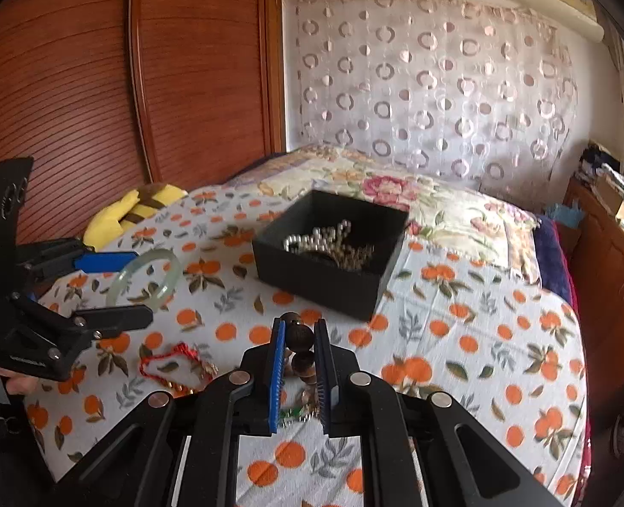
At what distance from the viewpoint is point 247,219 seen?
0.381 meters

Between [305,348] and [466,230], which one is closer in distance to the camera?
[305,348]

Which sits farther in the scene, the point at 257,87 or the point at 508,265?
the point at 257,87

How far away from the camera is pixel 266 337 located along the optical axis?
0.224 meters

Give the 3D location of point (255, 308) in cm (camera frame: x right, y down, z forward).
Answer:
(-5.5, 5.4, 25.0)

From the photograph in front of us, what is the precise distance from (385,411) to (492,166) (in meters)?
2.139

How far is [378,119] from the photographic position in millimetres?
1850

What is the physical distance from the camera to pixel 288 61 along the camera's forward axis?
1855mm

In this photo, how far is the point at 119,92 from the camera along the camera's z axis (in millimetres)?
586

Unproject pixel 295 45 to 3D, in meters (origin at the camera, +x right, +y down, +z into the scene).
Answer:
(-0.112, -1.793, 1.734)

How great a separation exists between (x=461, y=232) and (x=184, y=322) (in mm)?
935

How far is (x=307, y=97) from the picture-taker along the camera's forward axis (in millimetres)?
2001

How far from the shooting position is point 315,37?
1.630 meters

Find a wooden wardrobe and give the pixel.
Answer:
(87, 81)

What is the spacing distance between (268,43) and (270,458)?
1.528 m

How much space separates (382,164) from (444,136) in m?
0.792

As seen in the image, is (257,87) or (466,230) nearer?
(466,230)

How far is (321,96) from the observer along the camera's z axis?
76.63 inches

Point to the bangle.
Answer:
(173, 365)

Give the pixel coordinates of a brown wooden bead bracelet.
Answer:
[300,338]
